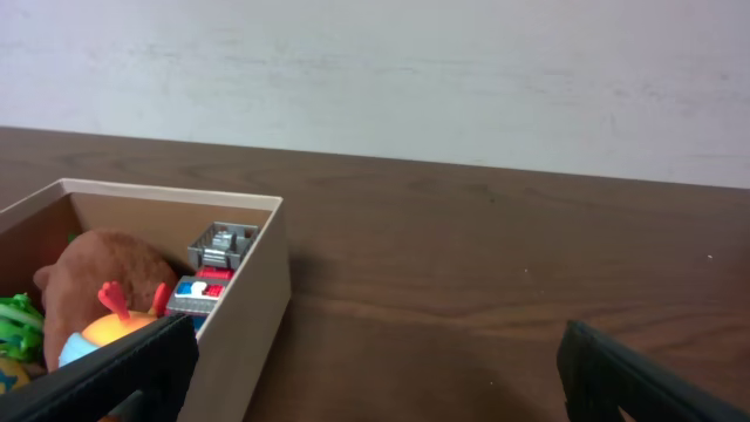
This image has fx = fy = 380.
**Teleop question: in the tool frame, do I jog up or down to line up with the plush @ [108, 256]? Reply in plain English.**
In gripper coordinates, the vertical direction toward the plush @ [108, 256] is down.

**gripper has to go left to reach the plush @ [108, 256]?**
yes

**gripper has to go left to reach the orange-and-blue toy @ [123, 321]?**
yes

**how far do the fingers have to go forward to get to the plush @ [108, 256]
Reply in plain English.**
In the pointing direction, the distance still to close between the jaws and the plush @ [108, 256] is 0.135 metres.

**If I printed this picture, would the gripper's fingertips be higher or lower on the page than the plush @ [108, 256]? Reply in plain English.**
The gripper's fingertips are lower in the picture.

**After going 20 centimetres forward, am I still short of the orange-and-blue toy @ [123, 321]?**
no

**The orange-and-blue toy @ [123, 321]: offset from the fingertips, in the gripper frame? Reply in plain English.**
In the end effector's own frame, reaching the orange-and-blue toy @ [123, 321] takes a move of 0.143 metres left, 0.077 metres down and 0.097 metres forward.

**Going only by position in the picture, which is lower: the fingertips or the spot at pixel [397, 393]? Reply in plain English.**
The spot at pixel [397, 393] is lower in the picture.

